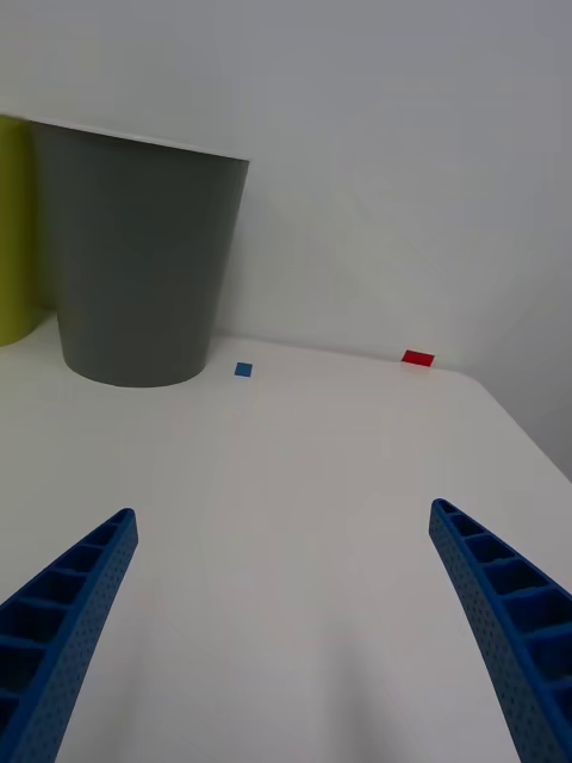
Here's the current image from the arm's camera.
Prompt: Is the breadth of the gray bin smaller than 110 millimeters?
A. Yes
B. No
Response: B

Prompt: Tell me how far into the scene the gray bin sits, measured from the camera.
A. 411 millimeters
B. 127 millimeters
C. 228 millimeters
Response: A

